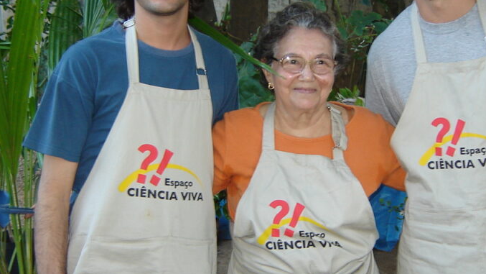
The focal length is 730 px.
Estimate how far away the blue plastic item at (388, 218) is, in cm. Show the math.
Endpoints: (389, 187), (381, 251)
Real size ≈ 28.2 cm
Size in the image = √((389 − 381)² + (251 − 187)²) = 64 px
Depth = focal length × real size / size in the image = 730 × 28.2 / 64 = 321.7 cm
